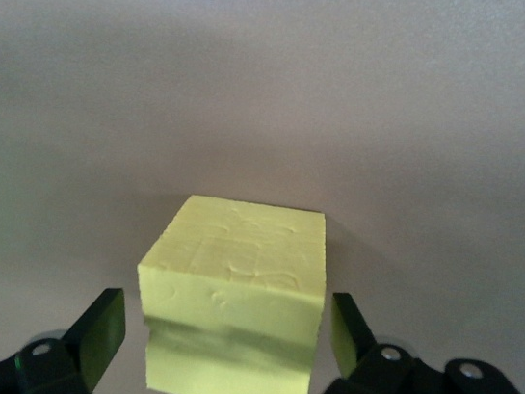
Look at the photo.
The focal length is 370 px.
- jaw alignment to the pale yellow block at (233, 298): Right: 0.2 inches, up: 1.0 inches.
